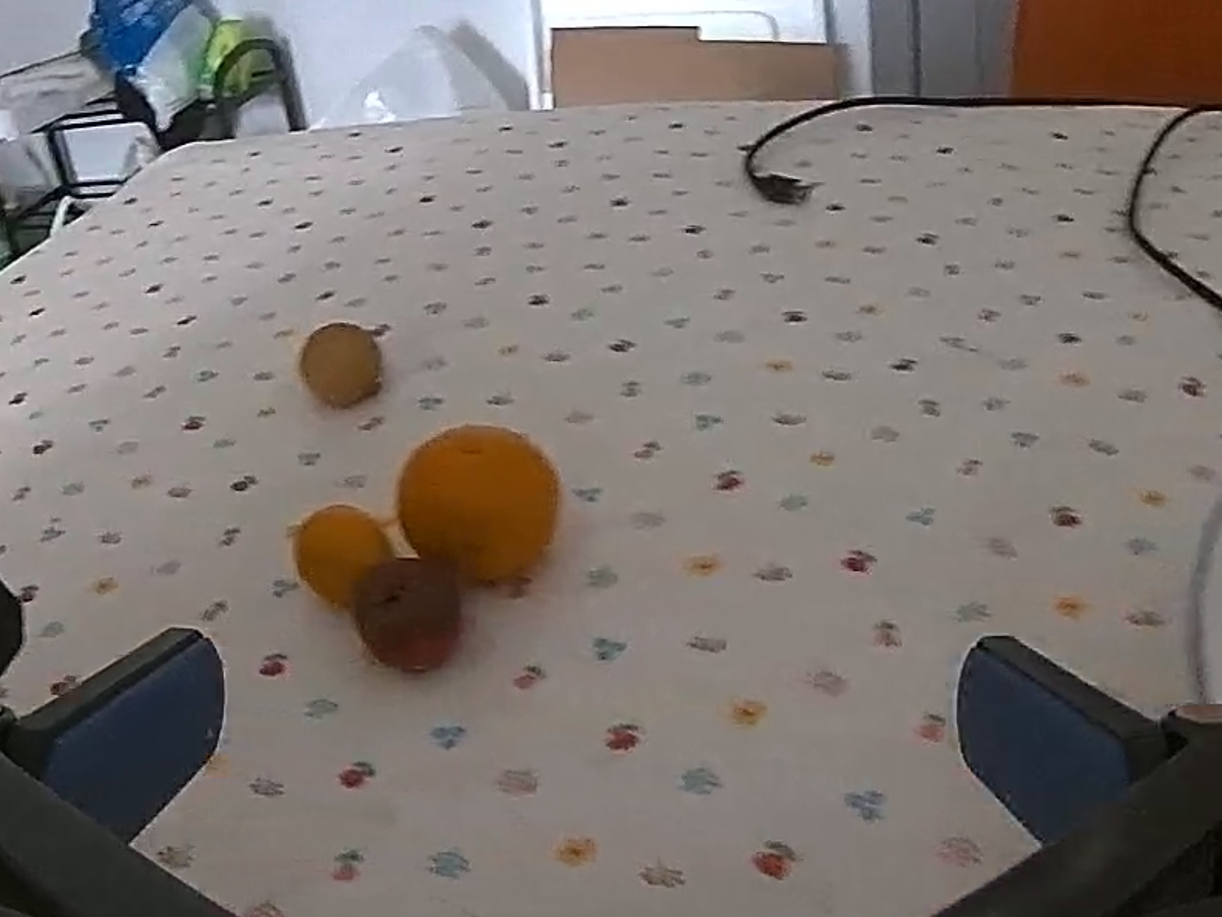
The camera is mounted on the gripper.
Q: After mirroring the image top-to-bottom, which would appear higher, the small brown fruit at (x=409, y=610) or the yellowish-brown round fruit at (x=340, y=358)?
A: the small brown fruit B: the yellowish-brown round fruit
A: A: the small brown fruit
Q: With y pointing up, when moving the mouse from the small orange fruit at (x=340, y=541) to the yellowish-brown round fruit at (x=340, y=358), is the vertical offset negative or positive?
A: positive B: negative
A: A: positive
